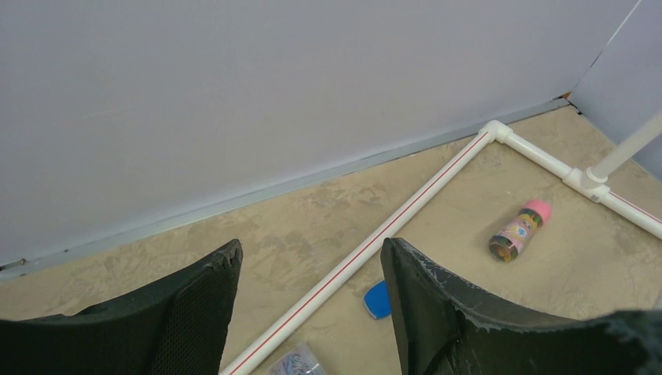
Q: Would the gripper still be short of the little bottle after advancing 120mm in the direction it points? (Y/N)
A: Y
Q: how far left-right is the little bottle relative to the hand
A: 263mm to the right
